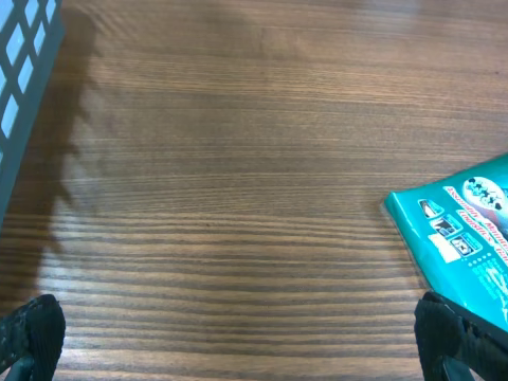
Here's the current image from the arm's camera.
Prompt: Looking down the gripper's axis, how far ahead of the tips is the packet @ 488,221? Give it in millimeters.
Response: 148

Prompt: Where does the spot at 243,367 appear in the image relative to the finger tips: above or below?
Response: below

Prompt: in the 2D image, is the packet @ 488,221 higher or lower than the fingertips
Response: higher

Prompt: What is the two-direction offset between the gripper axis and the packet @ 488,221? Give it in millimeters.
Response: right by 184, down by 60

